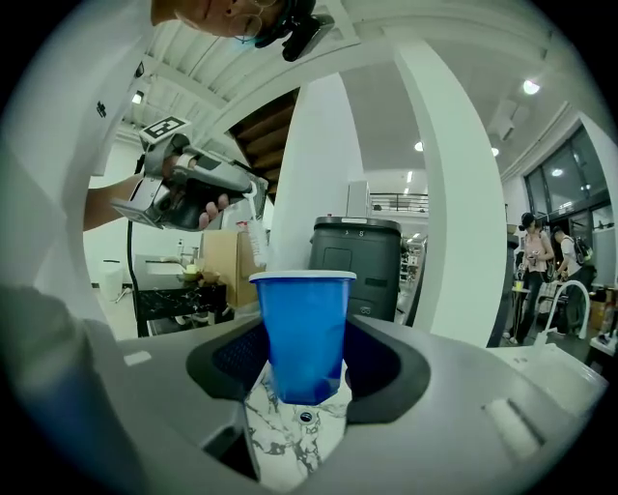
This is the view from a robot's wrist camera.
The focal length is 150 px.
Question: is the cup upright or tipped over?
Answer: upright

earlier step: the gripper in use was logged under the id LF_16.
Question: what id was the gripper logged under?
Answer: the gripper was logged under LF_16.

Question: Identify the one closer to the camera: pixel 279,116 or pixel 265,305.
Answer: Looks like pixel 265,305.

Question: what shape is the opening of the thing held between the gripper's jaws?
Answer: round

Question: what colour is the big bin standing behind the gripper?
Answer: it's a dark grey, almost black.

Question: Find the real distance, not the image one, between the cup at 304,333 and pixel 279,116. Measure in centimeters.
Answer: Estimated: 216.7 centimetres.

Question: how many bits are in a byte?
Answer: eight bits

